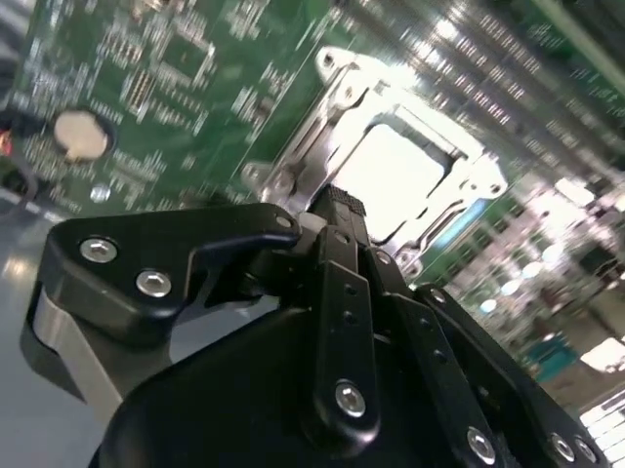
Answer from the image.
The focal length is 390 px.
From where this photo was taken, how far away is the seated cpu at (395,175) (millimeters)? 166 millimeters
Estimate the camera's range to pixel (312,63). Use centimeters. 14.9 centimeters
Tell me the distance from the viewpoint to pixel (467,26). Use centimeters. 14.2 centimeters
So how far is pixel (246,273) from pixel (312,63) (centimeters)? 8.8 centimeters
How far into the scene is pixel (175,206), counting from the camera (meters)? 0.179 meters
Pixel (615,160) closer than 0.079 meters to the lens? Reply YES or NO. NO
